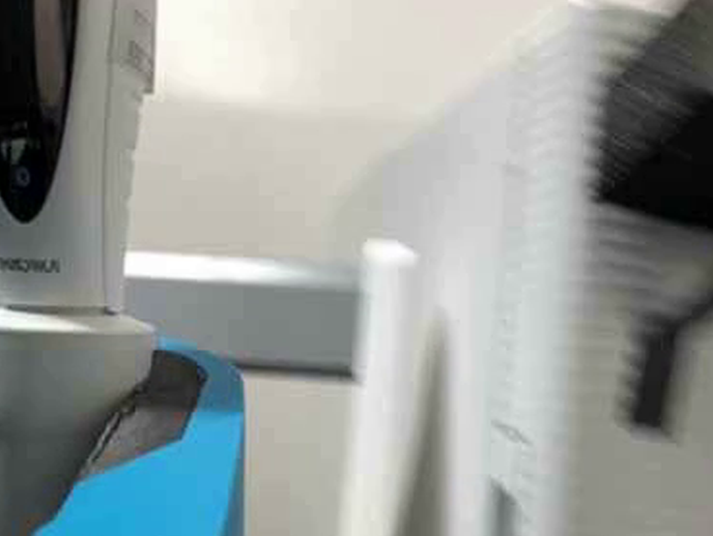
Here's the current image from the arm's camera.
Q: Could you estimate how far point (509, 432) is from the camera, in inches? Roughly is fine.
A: 12
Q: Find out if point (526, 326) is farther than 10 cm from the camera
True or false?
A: True
